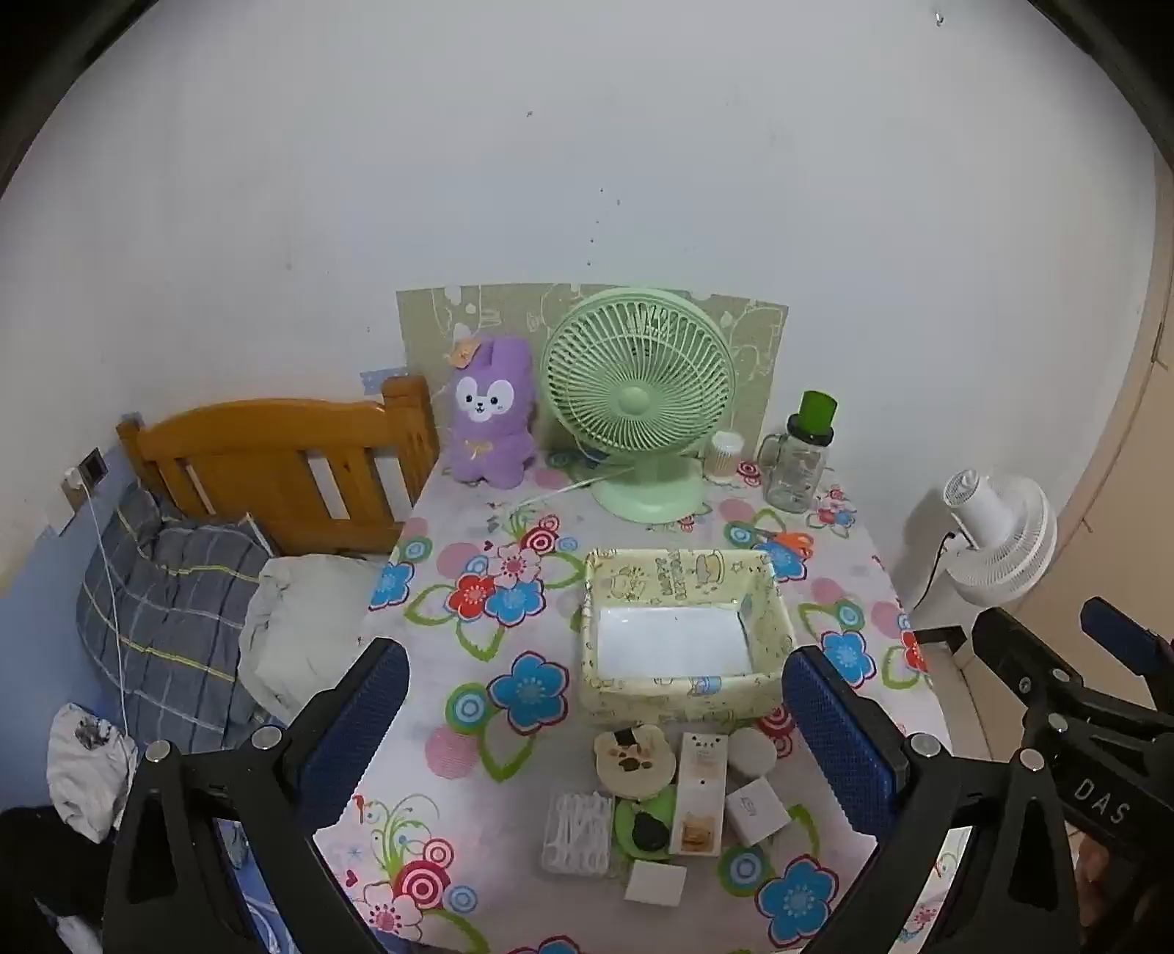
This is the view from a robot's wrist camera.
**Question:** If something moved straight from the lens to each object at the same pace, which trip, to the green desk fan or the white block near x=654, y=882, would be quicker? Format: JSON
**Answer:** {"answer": "the white block"}

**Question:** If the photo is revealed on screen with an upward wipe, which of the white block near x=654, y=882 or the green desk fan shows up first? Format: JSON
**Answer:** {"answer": "the white block"}

